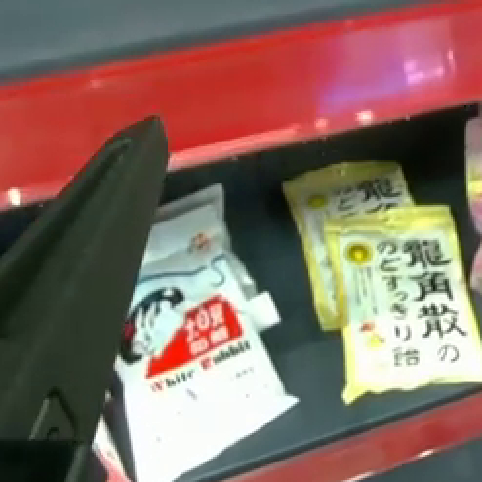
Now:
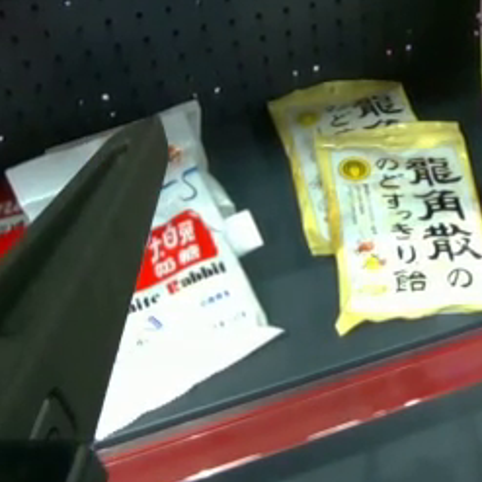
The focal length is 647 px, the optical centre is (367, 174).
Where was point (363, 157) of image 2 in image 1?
[366, 241]
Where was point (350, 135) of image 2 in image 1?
[354, 219]
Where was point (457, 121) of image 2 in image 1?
[449, 206]
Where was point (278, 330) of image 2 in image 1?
[294, 399]
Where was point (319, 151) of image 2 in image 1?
[327, 234]
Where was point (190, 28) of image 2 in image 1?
hidden
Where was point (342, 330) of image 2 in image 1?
[348, 400]
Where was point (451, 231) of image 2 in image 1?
[441, 311]
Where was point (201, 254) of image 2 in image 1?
[230, 335]
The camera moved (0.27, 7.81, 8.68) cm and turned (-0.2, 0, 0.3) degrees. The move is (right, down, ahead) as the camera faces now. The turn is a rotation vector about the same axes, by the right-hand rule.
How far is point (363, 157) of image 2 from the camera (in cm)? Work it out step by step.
Match in image 1: (366, 241)
Lens distortion: small
With the camera's turn undone = (366, 241) rotated by (0.2, 0, -0.3) degrees = (366, 239)
Disparity in y = 239 − 157 = 82 px
Pixels from centre = 239 − 174 = 65 px
Depth = (focal length × move down − pixels from centre × move ahead) / disparity = (647 × 7.81 − 65 × 8.68) / 82 = (5053.07 − 564.2) / 82 = 4488.87 / 82 = 54.7 cm
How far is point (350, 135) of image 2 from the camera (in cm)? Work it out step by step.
Match in image 1: (354, 219)
Lens distortion: small
With the camera's turn undone = (354, 219) rotated by (0.2, 0, -0.3) degrees = (354, 217)
Disparity in y = 217 − 135 = 82 px
Pixels from centre = 217 − 174 = 43 px
Depth = (focal length × move down − pixels from centre × move ahead) / disparity = (647 × 7.81 − 43 × 8.68) / 82 = (5053.07 − 373.24) / 82 = 4679.83 / 82 = 57.1 cm
